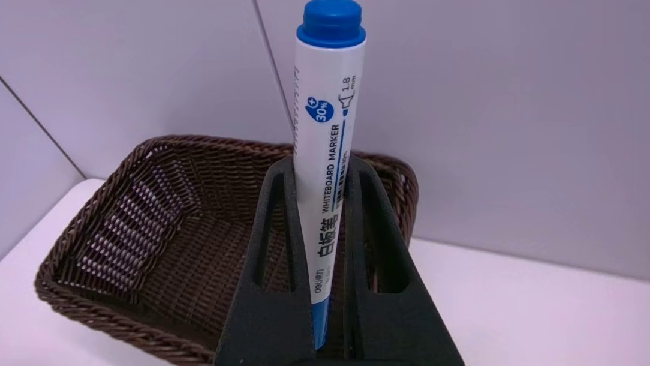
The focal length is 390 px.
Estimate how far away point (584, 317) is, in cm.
29.6
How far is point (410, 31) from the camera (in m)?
0.23
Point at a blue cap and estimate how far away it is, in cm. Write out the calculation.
Location: (330, 29)
Edges: (303, 21), (360, 21)
Size in the image = 360 - 303 = 57 px
True size ≈ 1.3 cm
Depth = focal length · true size / size in the image = 390 · 1.3 / 57 = 8.9 cm
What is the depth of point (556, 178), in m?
0.27
